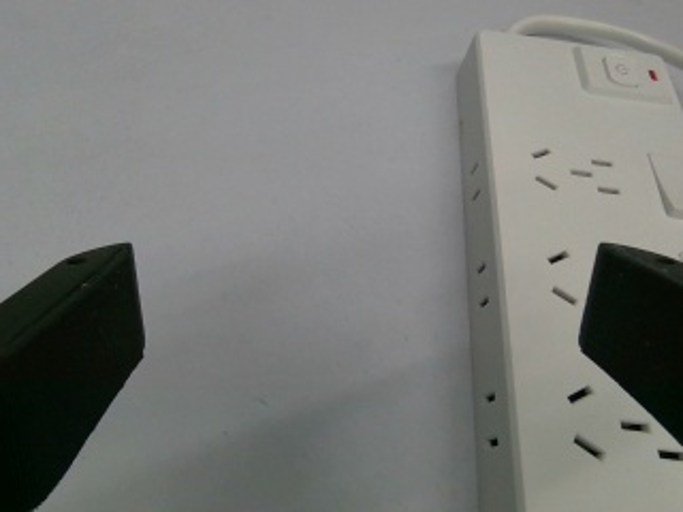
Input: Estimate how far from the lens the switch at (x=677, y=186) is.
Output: Around 17 cm.
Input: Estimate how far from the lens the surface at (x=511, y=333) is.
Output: Around 14 cm.
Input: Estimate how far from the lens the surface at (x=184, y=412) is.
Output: Around 14 cm.
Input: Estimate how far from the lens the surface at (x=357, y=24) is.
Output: Around 24 cm.
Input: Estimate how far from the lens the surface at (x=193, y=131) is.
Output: Around 19 cm.
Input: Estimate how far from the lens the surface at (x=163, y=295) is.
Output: Around 16 cm.
